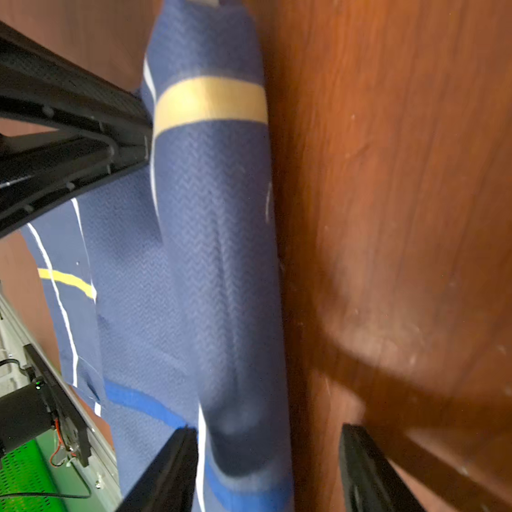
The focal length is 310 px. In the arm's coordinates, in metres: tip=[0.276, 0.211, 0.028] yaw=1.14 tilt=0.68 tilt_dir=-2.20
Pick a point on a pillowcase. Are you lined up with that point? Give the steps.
Pillowcase: pixel (221, 267)
Spot straight below the gripper: (275, 448)
Offset right in the image ≈ -0.013 m
Offset up in the image ≈ 0.054 m
Image right, in the arm's axes = (cos(yaw), sin(yaw)) = (cos(1.14), sin(1.14)) = (0.418, 0.909)
Image up, in the arm's axes = (-sin(yaw), cos(yaw)) = (-0.909, 0.418)
Move = offset right × image right + offset up × image up = -0.013 × (0.418, 0.909) + 0.054 × (-0.909, 0.418) = (-0.055, 0.011) m
New position = tip + move = (0.276, 0.211) + (-0.055, 0.011) = (0.221, 0.222) m
Distance to move = √((-0.055)² + 0.011²) = 0.056 m
Lined up (within 0.02 m)? 0.056 ≥ 0.02, so no
